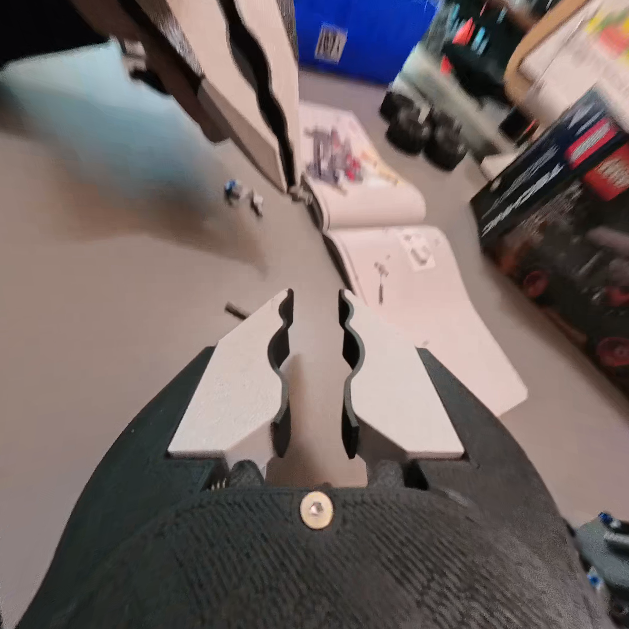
Operator: Give the depth of the point at (305, 549) relative to the camera.
Robot: 44 mm
Operator: I'd like to know the distance between the point at (453, 112) and the point at (157, 332).
Robot: 624 mm
Operator: I'm trying to tell which is farther from the camera, the point at (157, 332) or the point at (573, 422).
Robot: the point at (573, 422)
